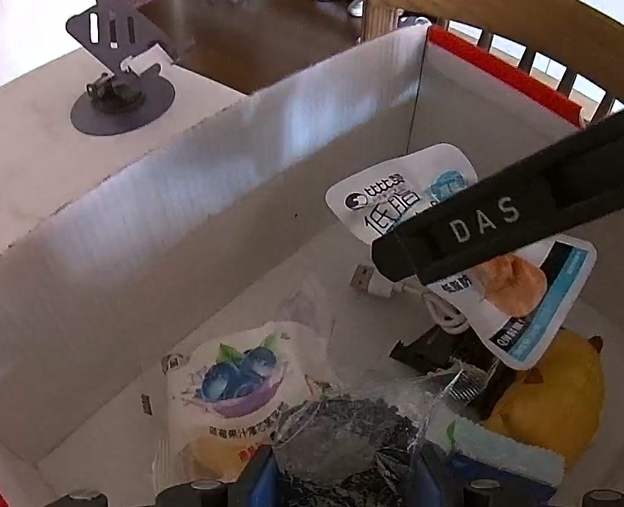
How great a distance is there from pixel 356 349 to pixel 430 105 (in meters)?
0.14

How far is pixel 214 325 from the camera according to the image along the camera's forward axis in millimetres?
267

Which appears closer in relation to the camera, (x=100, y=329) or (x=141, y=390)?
(x=100, y=329)

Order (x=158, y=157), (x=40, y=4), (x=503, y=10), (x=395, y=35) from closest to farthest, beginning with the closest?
(x=158, y=157)
(x=395, y=35)
(x=503, y=10)
(x=40, y=4)

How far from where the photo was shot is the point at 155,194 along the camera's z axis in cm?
20.1

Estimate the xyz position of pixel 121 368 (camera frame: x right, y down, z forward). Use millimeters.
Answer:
(-85, 49, 234)

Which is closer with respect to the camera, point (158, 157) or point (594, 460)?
point (158, 157)

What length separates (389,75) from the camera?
0.27 meters

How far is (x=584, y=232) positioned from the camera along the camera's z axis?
0.849 feet

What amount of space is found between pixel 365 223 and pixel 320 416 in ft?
0.36

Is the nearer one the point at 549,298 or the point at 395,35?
the point at 549,298

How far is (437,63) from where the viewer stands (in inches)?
10.73

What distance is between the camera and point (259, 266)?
281 millimetres

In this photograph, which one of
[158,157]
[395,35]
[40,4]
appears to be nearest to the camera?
[158,157]

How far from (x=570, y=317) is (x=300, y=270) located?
0.15 metres

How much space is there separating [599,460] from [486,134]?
0.17m

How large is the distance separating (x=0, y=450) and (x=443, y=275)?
0.17 m

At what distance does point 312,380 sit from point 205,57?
1818mm

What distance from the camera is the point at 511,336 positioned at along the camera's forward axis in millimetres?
198

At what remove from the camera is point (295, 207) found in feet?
0.90

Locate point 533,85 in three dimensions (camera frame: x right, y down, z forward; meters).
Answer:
(0.101, -0.081, 0.237)

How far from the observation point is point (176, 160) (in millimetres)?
200

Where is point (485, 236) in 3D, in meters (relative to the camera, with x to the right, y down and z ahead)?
(0.040, -0.004, 0.123)
